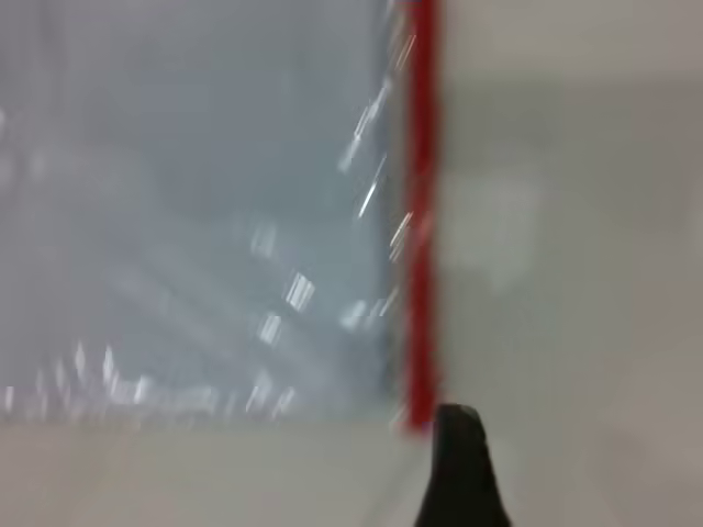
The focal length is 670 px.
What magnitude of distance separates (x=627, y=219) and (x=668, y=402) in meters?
0.064

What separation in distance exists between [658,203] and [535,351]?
60 millimetres

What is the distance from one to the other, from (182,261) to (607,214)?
0.455 ft

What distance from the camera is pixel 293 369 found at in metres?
0.230

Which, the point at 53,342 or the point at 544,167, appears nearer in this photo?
the point at 544,167

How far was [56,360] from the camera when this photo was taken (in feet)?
0.775

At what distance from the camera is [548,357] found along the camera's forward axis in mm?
223

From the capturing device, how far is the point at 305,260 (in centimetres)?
22.2

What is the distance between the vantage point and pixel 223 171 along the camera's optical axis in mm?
218

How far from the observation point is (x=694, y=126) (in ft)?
0.668

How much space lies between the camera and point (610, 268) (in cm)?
21.6

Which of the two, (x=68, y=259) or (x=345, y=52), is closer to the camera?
(x=345, y=52)

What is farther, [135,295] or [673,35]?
[135,295]

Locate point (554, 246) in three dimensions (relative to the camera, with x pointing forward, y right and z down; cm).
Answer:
(21.5, 6.7, -0.7)

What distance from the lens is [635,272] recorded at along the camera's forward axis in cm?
21.5

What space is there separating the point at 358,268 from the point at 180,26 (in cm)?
9.4

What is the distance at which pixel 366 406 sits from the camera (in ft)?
0.760

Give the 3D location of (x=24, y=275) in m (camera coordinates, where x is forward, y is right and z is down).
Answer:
(0.231, -0.110, 0.002)

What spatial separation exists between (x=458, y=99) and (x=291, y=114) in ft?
0.172

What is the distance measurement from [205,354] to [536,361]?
112mm

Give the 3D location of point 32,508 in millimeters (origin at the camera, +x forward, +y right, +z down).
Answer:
(248, -115, 89)
